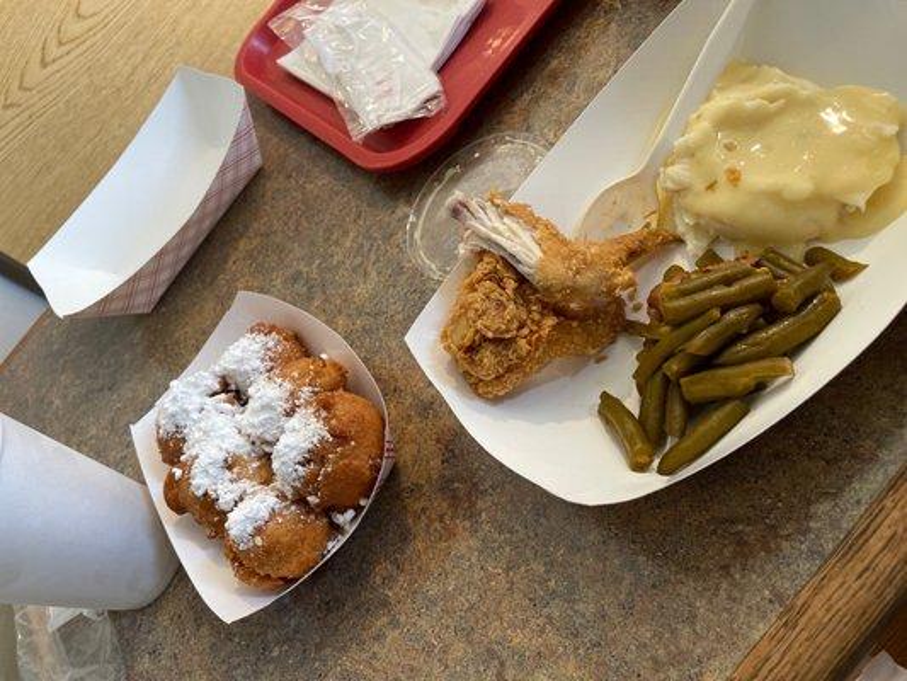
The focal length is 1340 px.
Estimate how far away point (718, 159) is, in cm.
57.8
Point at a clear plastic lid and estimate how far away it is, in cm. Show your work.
Pixel: (467, 179)
Opposite edges: (410, 256), (523, 133)
Size in pixels = sqrt((523 - 410)^2 + (256 - 133)^2) = 167 px
Real size ≈ 8.5 cm
Depth = focal length * real size / size in pixels = 1340 * 8.5 / 167 = 68.2 cm
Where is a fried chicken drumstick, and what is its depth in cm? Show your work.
Pixel: (535, 293)
Opposite edges: (444, 346), (661, 230)
Size in pixels = sqrt((661 - 444)^2 + (346 - 230)^2) = 246 px
Real size ≈ 10.7 cm
Depth = focal length * real size / size in pixels = 1340 * 10.7 / 246 = 58.3 cm
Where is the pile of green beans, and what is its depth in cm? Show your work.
Pixel: (718, 349)
Opposite edges: (623, 445), (821, 247)
Size in pixels = sqrt((821 - 623)^2 + (445 - 247)^2) = 280 px
Real size ≈ 11.4 cm
Depth = focal length * real size / size in pixels = 1340 * 11.4 / 280 = 54.6 cm
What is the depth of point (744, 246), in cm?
58.0
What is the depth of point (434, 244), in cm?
68.1
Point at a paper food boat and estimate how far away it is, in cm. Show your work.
Pixel: (155, 469)
Opposite edges: (199, 595), (298, 309)
Size in pixels = sqrt((298 - 199)^2 + (595 - 309)^2) = 303 px
Real size ≈ 14.6 cm
Depth = focal length * real size / size in pixels = 1340 * 14.6 / 303 = 64.6 cm
